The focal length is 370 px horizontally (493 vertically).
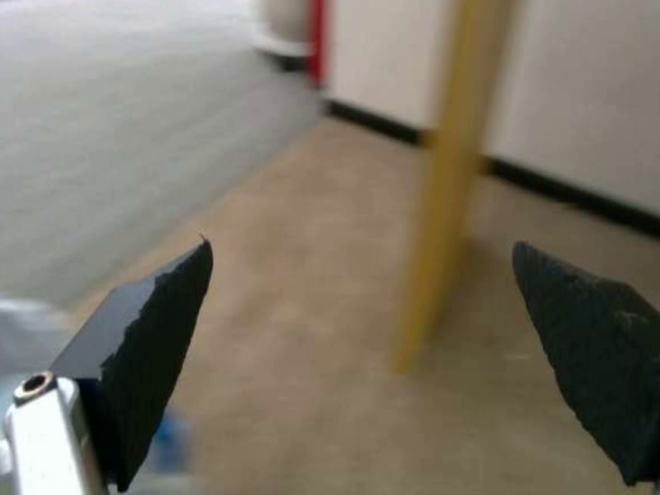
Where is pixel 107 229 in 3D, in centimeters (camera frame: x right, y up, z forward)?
(-48.2, 3.0, 80.0)

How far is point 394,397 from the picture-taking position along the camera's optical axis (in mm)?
566

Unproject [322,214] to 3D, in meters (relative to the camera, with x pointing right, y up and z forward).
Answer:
(-0.019, 0.059, 0.866)

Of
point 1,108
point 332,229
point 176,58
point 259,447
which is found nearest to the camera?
point 259,447

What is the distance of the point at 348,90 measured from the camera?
108.1 cm

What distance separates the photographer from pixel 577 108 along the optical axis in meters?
0.827

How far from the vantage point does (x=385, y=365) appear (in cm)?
60.4

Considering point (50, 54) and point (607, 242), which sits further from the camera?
point (50, 54)

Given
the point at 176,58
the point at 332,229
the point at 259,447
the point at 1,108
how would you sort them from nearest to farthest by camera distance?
1. the point at 259,447
2. the point at 332,229
3. the point at 1,108
4. the point at 176,58

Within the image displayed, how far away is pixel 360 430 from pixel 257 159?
26.64 inches

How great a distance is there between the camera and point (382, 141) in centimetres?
113.8

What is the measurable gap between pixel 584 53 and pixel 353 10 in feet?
1.793

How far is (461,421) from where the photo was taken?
54.4 centimetres

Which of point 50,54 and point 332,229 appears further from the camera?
point 50,54

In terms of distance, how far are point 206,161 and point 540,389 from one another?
2.862 ft

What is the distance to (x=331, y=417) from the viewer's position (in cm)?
53.8

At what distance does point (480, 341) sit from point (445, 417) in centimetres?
15.0

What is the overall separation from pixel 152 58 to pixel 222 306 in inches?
47.00

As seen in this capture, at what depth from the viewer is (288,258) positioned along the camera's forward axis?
2.496ft

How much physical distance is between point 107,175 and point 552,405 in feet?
3.399

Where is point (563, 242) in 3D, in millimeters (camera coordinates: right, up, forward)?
(554, 9, 862)

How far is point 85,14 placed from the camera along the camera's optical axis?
71.70 inches

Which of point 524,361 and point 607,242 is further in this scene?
point 607,242
